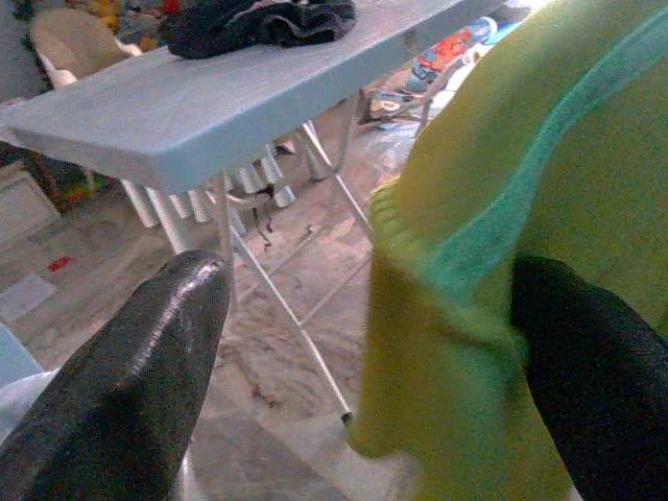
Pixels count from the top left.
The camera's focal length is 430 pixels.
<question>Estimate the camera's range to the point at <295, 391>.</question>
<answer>~103.5 cm</answer>
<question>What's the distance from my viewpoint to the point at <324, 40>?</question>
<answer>~63.4 cm</answer>
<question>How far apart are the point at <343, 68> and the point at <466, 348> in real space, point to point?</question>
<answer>~52.0 cm</answer>
